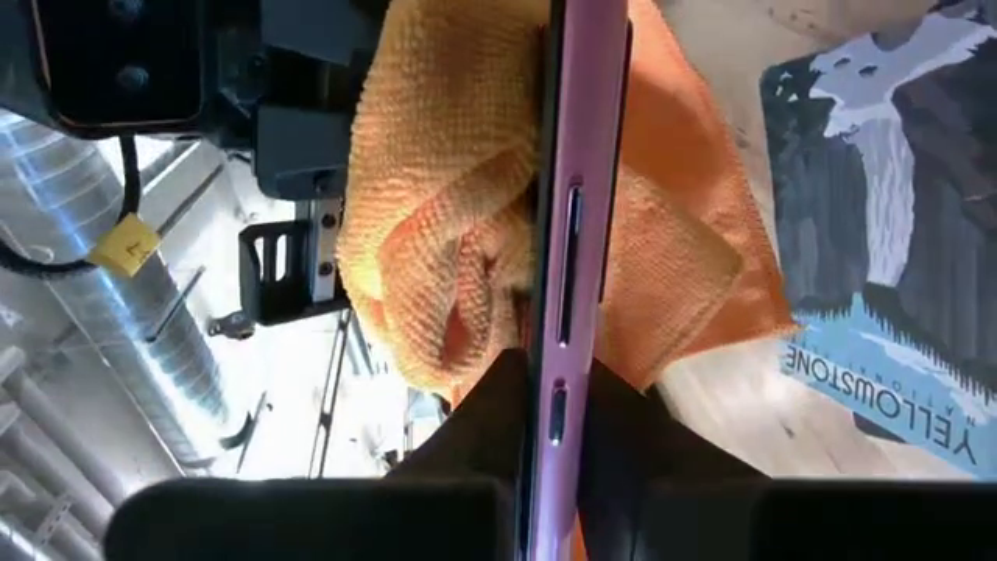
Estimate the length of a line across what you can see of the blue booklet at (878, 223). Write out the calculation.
Real size: about 22.6 cm
Edges: (878, 33), (878, 435)
Size in the image = 435 - 33 = 402 px
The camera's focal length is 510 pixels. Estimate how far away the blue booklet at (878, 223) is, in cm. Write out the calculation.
Depth = focal length * real size / size in the image = 510 * 22.6 / 402 = 28.7 cm
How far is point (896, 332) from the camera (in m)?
0.274
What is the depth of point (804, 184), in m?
0.327
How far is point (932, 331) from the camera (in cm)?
25.3
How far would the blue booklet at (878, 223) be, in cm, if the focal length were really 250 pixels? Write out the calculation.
Depth = focal length * real size / size in the image = 250 * 22.6 / 402 = 14.1 cm
